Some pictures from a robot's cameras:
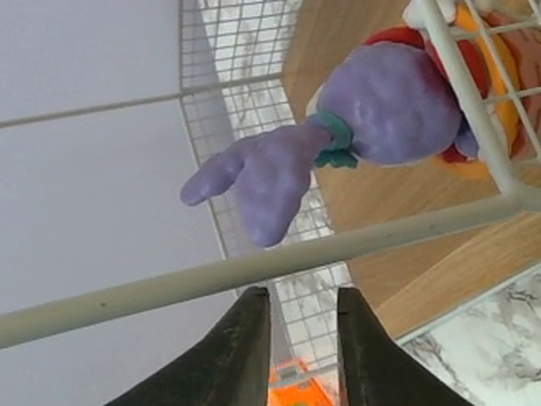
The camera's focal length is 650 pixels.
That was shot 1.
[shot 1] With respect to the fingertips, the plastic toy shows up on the right side of the frame.
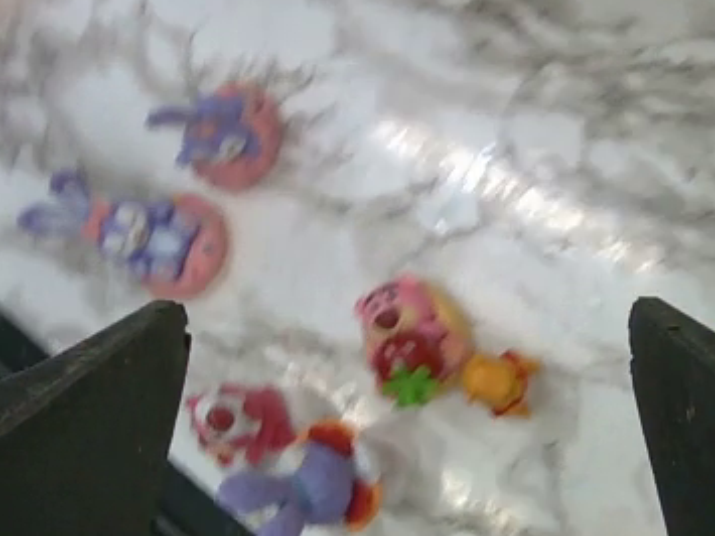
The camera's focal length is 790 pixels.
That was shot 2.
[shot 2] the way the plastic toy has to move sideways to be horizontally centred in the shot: right.
